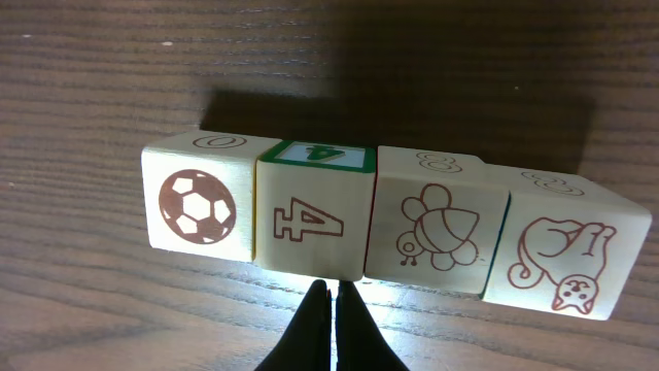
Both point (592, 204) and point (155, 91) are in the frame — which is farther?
point (155, 91)

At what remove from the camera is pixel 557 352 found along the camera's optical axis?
11.9 cm

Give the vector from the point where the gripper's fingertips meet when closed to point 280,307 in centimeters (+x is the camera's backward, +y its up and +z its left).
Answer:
(-3.5, -1.3, 1.8)

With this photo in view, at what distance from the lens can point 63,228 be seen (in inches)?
5.21

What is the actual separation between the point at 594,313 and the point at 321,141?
0.085 meters

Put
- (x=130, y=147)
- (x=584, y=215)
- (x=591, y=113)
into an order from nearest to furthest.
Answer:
1. (x=584, y=215)
2. (x=591, y=113)
3. (x=130, y=147)

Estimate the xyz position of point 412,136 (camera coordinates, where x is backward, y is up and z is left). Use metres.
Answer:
(-0.103, 0.015, -0.026)

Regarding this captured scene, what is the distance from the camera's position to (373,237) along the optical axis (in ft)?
0.269

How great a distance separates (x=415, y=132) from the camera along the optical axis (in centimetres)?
10.2

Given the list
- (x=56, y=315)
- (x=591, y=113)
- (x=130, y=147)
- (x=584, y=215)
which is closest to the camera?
(x=584, y=215)

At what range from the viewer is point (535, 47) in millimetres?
91

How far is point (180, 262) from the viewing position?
0.129m

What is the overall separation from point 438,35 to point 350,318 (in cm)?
7.8

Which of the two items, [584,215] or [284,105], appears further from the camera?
[284,105]

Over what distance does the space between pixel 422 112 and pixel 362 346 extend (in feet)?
0.224

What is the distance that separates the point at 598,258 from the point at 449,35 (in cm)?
6.7

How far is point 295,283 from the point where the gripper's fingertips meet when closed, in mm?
33

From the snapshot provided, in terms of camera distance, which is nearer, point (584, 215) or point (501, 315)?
point (584, 215)

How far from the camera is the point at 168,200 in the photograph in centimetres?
8.7

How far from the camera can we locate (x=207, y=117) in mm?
110

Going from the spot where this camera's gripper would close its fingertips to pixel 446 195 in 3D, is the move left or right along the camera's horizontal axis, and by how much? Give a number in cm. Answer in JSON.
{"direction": "right", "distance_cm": 2.8}

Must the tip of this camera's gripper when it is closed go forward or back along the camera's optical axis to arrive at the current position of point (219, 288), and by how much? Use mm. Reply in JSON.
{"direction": "forward", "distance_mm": 36}

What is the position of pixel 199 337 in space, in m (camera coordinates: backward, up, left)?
(-0.140, -0.065, 0.054)

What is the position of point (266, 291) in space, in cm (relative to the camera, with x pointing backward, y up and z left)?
(-12.8, -4.1, 2.3)

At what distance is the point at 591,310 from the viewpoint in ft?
0.261
